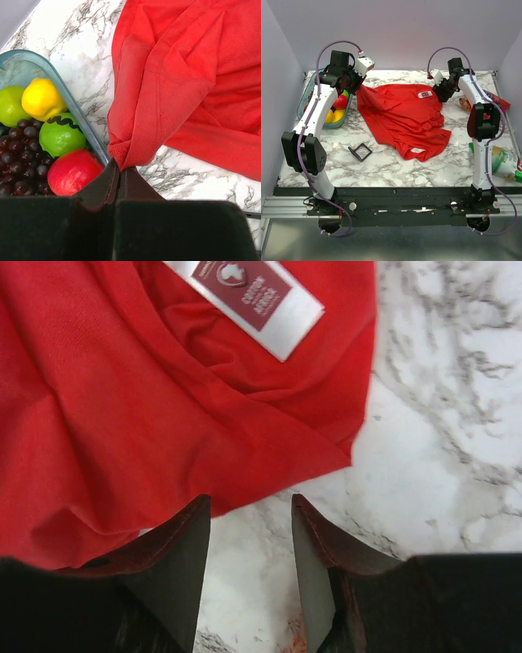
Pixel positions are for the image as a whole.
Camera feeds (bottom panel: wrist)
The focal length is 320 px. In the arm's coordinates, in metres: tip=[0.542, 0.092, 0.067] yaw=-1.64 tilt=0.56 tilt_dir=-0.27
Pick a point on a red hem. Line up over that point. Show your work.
Red hem: at (203, 449)
Going straight down, the gripper lands at: (244, 474)
Error right in the picture ≈ -0.021 m
Error up in the picture ≈ 0.015 m
Picture right, in the arm's axes = (cos(yaw), sin(yaw)) = (cos(-1.64), sin(-1.64)) = (-0.069, -0.998)
Picture up, in the arm's axes = (-sin(yaw), cos(yaw)) = (0.998, -0.069)
Move = error right × picture right + error up × picture up = -0.021 × (-0.069, -0.998) + 0.015 × (0.998, -0.069) = (0.016, 0.020) m
New position = tip + move = (0.542, 0.092) + (0.016, 0.020) = (0.558, 0.112) m
Length of the move = √(0.016² + 0.020²) = 0.026 m
Lined up before the move (within 0.02 m)? 0.026 ≥ 0.02, so no
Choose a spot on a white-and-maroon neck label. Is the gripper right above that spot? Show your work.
White-and-maroon neck label: at (245, 293)
Going straight down, the gripper lands at: (244, 474)
Error right in the picture ≈ 0.003 m
Error up in the picture ≈ 0.092 m
Picture right, in the arm's axes = (cos(yaw), sin(yaw)) = (cos(-1.64), sin(-1.64)) = (-0.069, -0.998)
Picture up, in the arm's axes = (-sin(yaw), cos(yaw)) = (0.998, -0.069)
Move = error right × picture right + error up × picture up = 0.003 × (-0.069, -0.998) + 0.092 × (0.998, -0.069) = (0.092, -0.009) m
New position = tip + move = (0.542, 0.092) + (0.092, -0.009) = (0.634, 0.083) m
Length of the move = √(0.092² + (-0.009)²) = 0.092 m
Lined up (within 0.02 m)? 0.092 ≥ 0.02, so no
